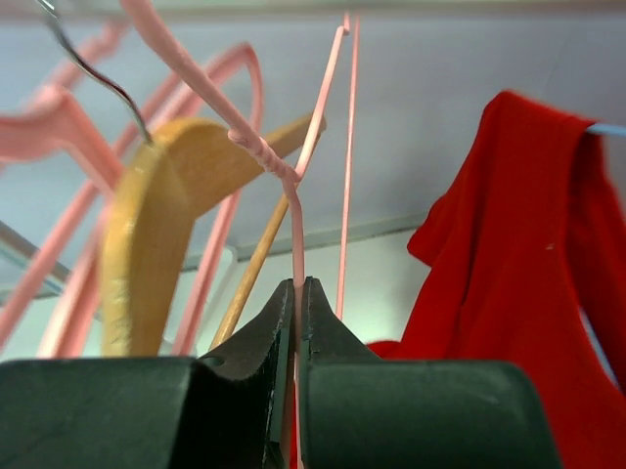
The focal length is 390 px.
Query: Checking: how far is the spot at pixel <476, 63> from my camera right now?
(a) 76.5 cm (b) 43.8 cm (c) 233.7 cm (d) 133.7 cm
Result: b
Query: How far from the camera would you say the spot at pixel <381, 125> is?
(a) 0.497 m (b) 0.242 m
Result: a
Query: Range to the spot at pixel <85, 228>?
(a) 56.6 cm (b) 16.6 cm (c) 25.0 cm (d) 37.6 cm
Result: a
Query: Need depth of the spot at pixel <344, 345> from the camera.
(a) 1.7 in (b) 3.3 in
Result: b
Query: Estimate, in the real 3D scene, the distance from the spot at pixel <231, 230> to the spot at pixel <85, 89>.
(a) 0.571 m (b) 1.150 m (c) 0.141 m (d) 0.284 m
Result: d
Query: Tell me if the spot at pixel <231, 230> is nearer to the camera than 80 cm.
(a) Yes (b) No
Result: a
